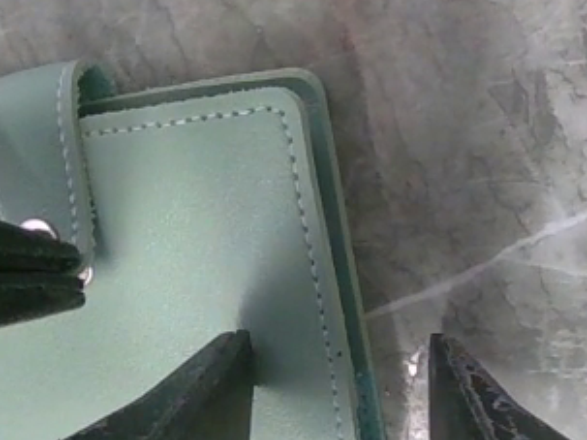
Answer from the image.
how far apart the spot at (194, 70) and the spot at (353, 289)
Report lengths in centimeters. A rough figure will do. I get 5 cm.
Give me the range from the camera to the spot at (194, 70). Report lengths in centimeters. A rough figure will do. The spot at (194, 70) sits about 16 cm away.
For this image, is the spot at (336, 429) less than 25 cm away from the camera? Yes
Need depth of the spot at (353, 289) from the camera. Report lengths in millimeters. Maybe 150 mm.
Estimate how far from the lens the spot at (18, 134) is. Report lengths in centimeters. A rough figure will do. 15 cm, roughly.
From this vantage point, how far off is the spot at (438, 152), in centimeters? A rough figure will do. The camera is 15 cm from the spot at (438, 152).
